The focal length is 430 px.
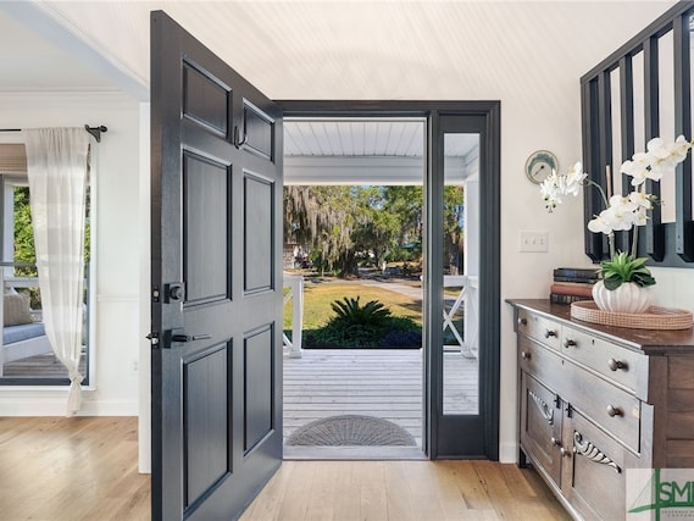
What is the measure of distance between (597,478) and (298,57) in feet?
8.29

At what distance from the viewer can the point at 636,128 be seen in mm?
2309

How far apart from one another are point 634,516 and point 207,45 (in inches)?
116

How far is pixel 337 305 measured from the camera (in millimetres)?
6939

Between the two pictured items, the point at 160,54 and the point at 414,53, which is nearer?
the point at 160,54

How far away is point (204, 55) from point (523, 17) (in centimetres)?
184

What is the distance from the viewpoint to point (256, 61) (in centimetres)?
252

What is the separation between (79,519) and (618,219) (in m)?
2.72

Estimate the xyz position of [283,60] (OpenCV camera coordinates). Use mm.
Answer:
(-369, -1170, 2520)

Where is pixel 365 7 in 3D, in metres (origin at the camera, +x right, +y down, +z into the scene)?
(0.11, -1.46, 2.48)

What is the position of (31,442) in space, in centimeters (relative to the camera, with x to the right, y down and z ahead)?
(-210, 121, 292)

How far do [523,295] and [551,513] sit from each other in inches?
43.7

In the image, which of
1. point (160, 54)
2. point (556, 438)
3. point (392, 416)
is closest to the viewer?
point (160, 54)

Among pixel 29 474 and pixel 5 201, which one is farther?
pixel 5 201

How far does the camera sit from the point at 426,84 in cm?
250

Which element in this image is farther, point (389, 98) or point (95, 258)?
point (95, 258)

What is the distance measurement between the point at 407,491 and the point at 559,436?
82 cm

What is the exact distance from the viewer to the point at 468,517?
1.97 metres

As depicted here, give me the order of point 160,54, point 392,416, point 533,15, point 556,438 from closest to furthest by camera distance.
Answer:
1. point 160,54
2. point 556,438
3. point 533,15
4. point 392,416

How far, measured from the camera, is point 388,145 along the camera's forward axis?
4800mm

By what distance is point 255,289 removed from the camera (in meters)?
2.19

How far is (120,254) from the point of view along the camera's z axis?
3.42m

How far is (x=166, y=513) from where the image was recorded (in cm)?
151
